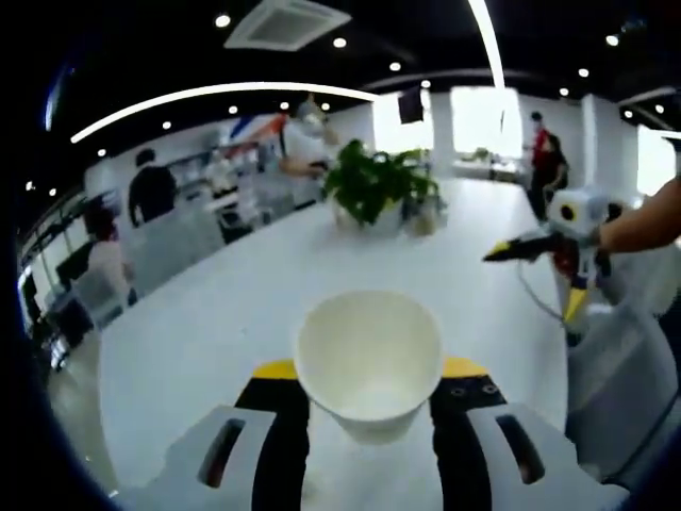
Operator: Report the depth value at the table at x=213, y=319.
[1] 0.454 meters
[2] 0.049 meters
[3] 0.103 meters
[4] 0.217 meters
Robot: 1
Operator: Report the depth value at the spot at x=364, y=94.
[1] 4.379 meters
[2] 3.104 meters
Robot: 1
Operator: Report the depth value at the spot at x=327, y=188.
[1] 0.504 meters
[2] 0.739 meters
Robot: 2
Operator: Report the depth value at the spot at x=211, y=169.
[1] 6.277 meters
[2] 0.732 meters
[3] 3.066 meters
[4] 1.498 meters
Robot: 3
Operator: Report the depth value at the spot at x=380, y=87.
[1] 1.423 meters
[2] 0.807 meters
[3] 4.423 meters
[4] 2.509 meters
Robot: 3
